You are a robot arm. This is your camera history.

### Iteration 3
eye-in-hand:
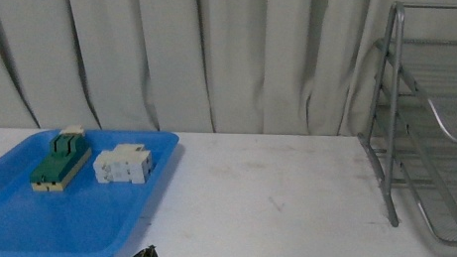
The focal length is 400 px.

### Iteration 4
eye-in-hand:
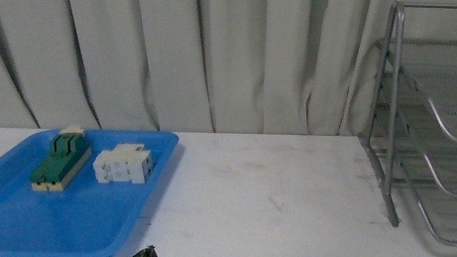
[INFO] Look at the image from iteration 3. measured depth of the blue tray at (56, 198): 571 millimetres.
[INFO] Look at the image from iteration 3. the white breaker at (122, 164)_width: 86 millimetres.
